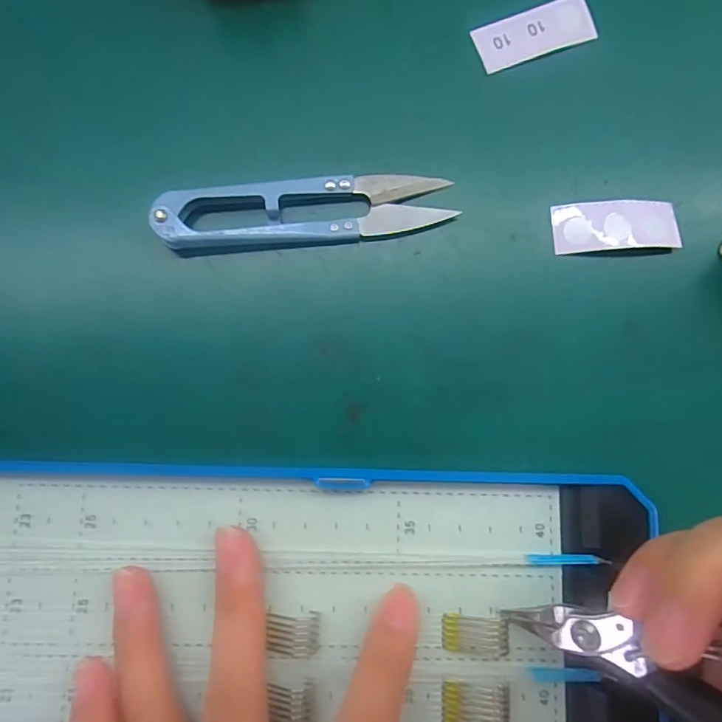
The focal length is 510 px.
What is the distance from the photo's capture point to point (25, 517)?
0.524 ft

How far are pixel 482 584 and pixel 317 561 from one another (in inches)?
2.14

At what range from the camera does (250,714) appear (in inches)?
5.45

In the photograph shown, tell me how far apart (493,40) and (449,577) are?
195 mm

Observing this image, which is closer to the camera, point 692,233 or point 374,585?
point 374,585

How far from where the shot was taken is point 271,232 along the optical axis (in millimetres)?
173

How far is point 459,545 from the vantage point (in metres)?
0.166

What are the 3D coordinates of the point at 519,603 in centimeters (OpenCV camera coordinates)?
(5.2, 7.9, 16.5)

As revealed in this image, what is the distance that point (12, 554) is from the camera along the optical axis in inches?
6.22

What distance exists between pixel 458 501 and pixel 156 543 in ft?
0.324

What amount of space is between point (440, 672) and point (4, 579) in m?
0.139

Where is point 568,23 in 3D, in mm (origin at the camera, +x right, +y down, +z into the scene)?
(79, -128, 193)

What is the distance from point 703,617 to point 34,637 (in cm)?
18.2

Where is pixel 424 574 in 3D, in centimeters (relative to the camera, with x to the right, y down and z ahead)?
(2.0, 6.9, 16.4)

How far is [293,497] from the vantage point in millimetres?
165

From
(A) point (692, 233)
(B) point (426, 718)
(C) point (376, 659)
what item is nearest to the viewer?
(C) point (376, 659)

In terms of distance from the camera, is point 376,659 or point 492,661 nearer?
point 376,659

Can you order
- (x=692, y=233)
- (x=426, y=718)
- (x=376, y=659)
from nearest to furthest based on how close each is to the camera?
(x=376, y=659), (x=426, y=718), (x=692, y=233)

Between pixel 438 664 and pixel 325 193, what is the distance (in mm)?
160

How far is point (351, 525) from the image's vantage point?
16.5cm

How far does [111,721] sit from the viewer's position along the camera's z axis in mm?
139

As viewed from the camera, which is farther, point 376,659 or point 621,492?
point 621,492

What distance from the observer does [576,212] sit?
183mm
